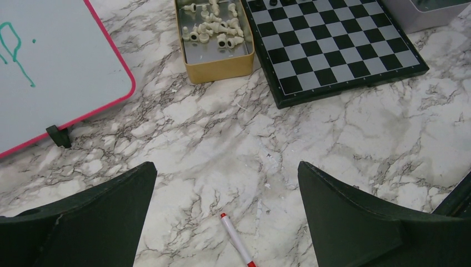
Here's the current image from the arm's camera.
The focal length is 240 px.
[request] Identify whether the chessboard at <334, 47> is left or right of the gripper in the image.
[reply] right
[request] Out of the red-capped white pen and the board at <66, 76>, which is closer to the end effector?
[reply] the red-capped white pen
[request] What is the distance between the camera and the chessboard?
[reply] 17.0 in
